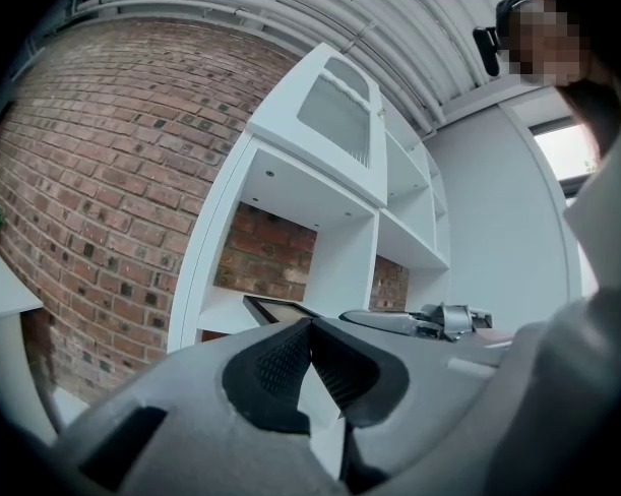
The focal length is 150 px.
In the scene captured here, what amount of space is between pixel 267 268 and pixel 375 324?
39.7 centimetres

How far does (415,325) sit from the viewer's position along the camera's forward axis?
134mm

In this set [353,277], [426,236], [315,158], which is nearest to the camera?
[315,158]

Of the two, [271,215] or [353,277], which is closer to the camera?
[353,277]

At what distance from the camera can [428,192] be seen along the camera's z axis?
0.566 metres

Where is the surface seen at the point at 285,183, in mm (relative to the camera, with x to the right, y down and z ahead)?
(-46, -118, 264)

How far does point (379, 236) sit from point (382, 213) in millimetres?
150

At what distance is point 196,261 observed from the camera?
0.469 feet

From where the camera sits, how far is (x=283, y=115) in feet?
0.630

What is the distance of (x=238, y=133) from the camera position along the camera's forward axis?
17.83 inches

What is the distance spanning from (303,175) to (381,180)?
18.3cm

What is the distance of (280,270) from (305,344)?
0.420 metres

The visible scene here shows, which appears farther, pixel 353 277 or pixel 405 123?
pixel 405 123

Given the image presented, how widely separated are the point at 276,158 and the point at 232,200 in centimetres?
9.6

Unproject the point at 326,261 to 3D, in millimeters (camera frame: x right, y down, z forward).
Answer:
(43, 37, 406)

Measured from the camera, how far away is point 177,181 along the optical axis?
0.353 metres

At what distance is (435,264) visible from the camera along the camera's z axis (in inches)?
24.65

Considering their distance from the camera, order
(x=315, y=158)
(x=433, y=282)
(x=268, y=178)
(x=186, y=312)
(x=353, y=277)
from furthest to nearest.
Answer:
1. (x=433, y=282)
2. (x=353, y=277)
3. (x=268, y=178)
4. (x=315, y=158)
5. (x=186, y=312)

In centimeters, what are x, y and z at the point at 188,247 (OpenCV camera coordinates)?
(-13.1, 0.0, 13.9)

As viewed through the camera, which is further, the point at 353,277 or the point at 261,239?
the point at 261,239

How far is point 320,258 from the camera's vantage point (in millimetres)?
433

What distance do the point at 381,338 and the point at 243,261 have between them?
447mm

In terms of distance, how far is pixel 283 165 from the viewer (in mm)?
218
